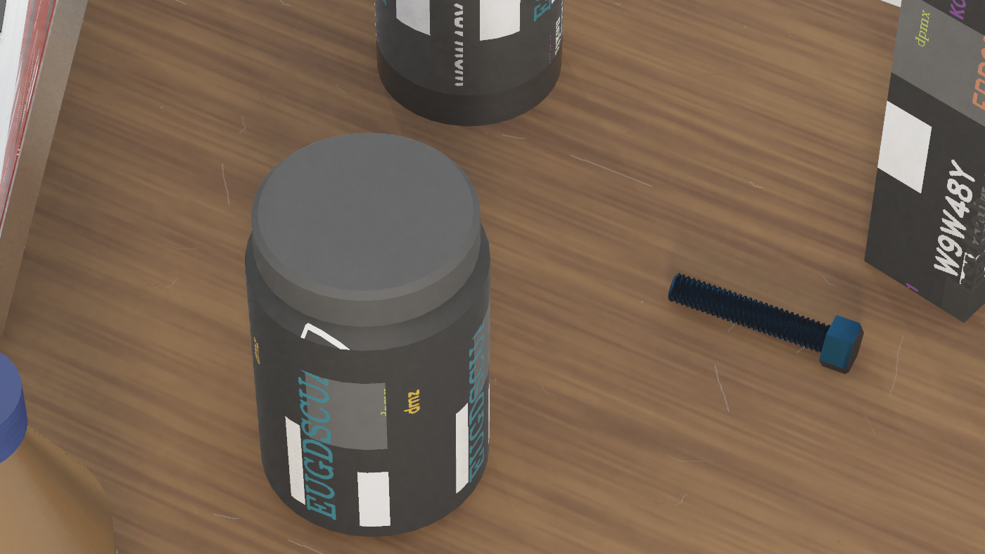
> For this image, determine the depth of the bolt at pixel 774,321. (Unit: cm)
approximately 96.4 centimetres
> whats closer to the camera the spot at pixel 454,107 or the spot at pixel 481,356
the spot at pixel 481,356
> Depth of the jar at pixel 370,333 from the viewer? (Unit: cm)
approximately 84.7 centimetres
> Is the spot at pixel 333,247 set back farther from the camera than the spot at pixel 487,225?
no
> Nearer to camera: the spot at pixel 174,17, or the spot at pixel 359,481?
the spot at pixel 359,481
> From the camera, how far is the spot at pixel 983,148? (Unit: cm)
approximately 92.0 centimetres
> Next, the distance between the jar at pixel 370,333 and the bolt at pixel 774,321. (Unit: cm)
approximately 17.0 centimetres
